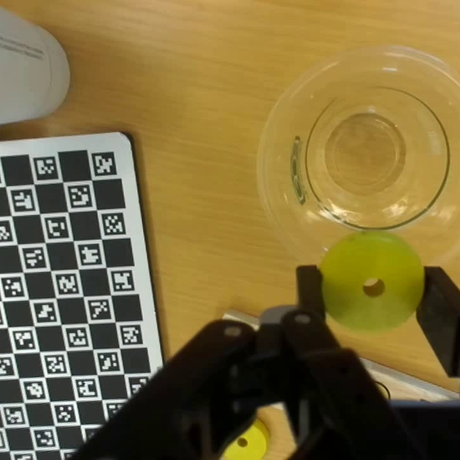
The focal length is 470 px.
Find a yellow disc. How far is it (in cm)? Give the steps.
Location: (372, 265)
Edges: (365, 232), (381, 330)
Apparent span = √((381 - 365)² + (330 - 232)²) = 99 px
True span ≈ 3.5 cm
Depth = focal length · true span / apparent span = 470 · 3.5 / 99 = 16.6 cm
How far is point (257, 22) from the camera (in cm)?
27.9
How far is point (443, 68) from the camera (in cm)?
27.2
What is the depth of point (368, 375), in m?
0.095
